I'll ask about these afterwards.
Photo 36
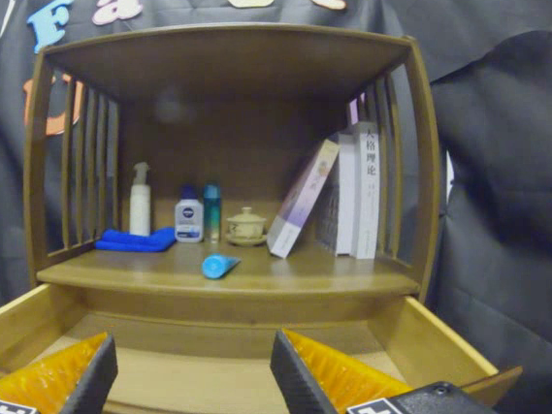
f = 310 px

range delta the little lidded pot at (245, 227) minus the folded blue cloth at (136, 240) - 10.3 cm.
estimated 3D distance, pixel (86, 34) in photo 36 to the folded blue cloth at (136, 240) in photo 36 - 113.8 cm.
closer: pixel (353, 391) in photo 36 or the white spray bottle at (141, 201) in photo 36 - Pixel (353, 391) in photo 36.
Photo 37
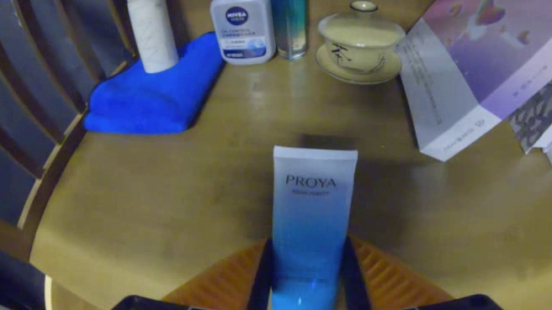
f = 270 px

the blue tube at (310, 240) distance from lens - 13.0 cm.
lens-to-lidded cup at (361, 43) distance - 19.1 cm.
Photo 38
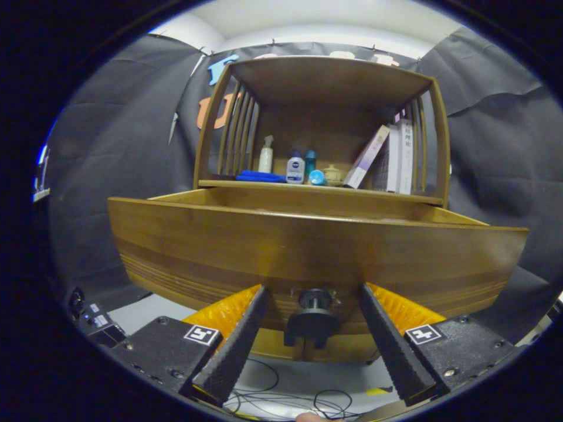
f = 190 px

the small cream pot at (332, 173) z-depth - 57.0 cm.
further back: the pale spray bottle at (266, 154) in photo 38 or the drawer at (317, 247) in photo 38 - The pale spray bottle.
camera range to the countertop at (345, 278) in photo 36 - 39.2 cm.
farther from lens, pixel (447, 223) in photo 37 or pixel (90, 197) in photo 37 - Pixel (90, 197) in photo 37.
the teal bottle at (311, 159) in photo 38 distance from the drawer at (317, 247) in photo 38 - 55.5 cm.
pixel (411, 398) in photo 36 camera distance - 7.3 cm.
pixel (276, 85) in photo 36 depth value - 60.7 cm.
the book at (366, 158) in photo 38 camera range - 46.6 cm.
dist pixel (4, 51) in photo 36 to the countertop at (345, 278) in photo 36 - 150.3 cm.
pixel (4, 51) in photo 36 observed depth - 75.6 cm.
